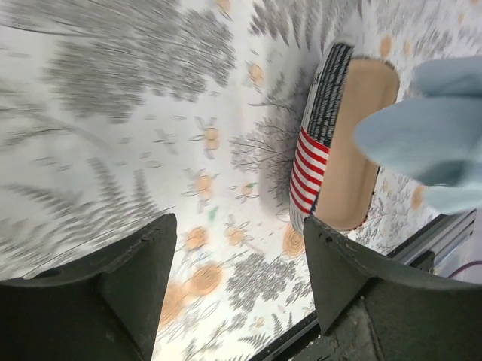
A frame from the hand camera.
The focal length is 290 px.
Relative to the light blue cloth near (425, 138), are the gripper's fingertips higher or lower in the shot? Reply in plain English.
The gripper's fingertips are lower in the shot.

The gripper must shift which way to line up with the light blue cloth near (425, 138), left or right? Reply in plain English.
The lateral correction needed for the light blue cloth near (425, 138) is to the right.

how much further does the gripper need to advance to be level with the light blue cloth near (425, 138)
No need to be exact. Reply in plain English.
Along the gripper's pointing direction, the light blue cloth near (425, 138) lies ahead of the fingertips by 4 cm.

